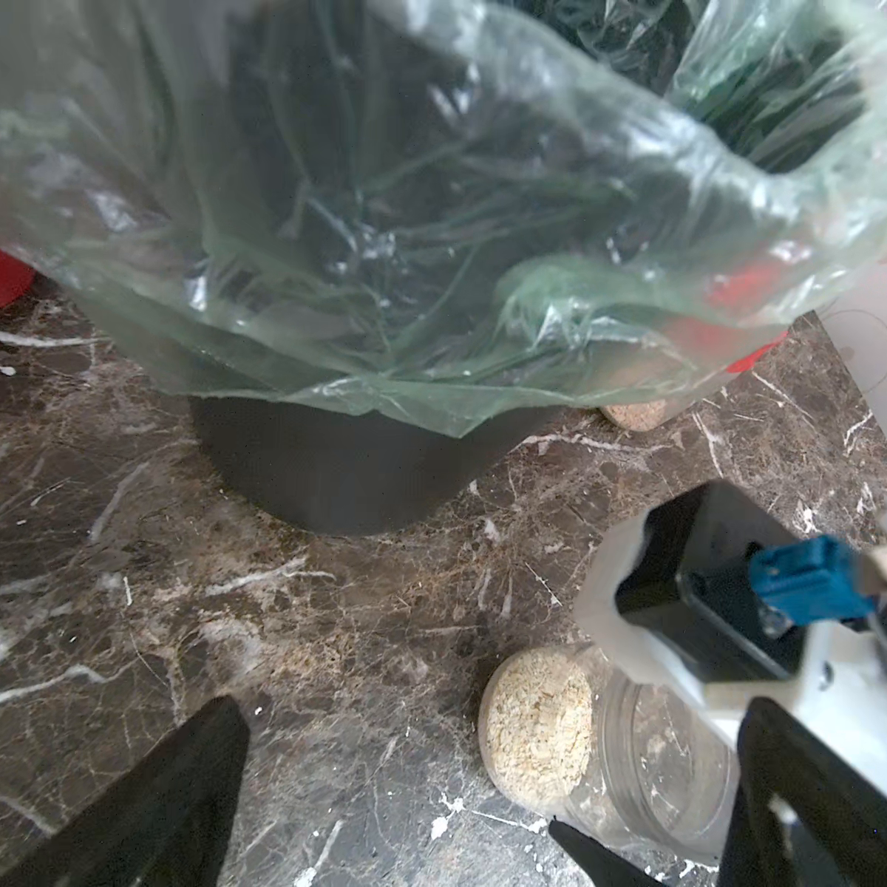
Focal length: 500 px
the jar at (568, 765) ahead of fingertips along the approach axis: 10.3 cm
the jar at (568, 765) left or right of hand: right
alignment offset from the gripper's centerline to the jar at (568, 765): right: 4.1 cm / down: 17.7 cm
